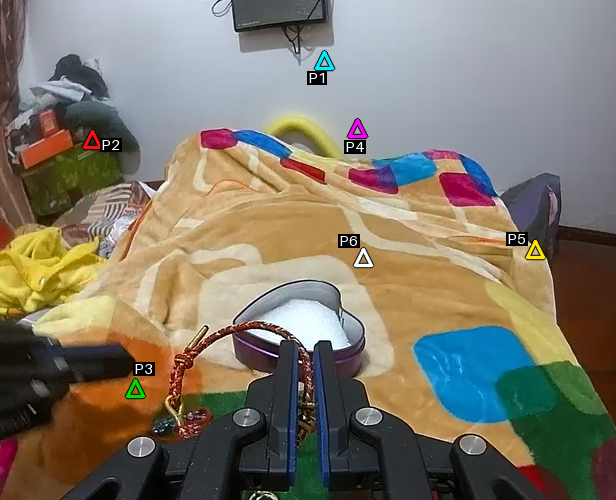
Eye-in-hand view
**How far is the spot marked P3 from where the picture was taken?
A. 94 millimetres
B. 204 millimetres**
B

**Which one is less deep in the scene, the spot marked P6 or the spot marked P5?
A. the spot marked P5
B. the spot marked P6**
B

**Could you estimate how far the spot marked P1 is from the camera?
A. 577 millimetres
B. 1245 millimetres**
B

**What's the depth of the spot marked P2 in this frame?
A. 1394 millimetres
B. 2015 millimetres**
A

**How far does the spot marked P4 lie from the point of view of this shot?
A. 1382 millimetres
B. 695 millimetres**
A

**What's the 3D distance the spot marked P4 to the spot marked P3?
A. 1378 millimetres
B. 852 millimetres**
A

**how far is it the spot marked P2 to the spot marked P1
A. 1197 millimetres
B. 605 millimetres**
A

